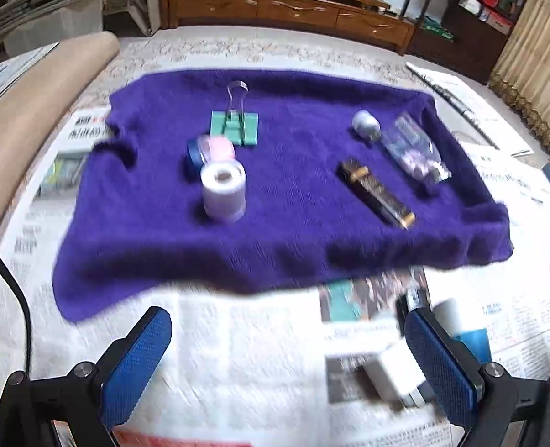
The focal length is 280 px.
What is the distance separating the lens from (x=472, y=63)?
1783 mm

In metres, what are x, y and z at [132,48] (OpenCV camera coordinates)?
(-0.254, -0.306, 0.375)

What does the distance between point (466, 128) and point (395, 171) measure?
0.241m

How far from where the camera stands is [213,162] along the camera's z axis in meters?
0.182

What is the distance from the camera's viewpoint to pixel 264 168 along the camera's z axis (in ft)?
0.735

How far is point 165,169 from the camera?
212 millimetres

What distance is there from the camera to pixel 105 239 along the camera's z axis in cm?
13.7

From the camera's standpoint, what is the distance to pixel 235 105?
0.270 m

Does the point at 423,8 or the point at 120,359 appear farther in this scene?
the point at 423,8

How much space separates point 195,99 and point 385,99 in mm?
218

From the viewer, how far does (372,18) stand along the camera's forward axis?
153.5 centimetres

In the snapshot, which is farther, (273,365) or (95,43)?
(95,43)

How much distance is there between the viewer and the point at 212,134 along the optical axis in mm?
230

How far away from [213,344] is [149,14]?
2.053 m

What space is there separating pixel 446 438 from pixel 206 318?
0.594 ft

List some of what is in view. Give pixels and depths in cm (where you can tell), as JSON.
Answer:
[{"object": "dark lighter", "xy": [378, 193], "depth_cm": 21.1}, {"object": "green binder clip", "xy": [235, 127], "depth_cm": 23.1}, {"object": "purple towel", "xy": [275, 228]}, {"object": "small white plug lamp", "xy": [365, 123], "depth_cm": 25.3}, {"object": "white tape roll", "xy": [223, 190], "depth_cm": 17.0}]

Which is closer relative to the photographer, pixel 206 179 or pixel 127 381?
pixel 127 381

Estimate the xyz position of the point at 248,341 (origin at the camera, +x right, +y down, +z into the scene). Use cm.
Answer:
(-1.6, 6.8, 15.2)
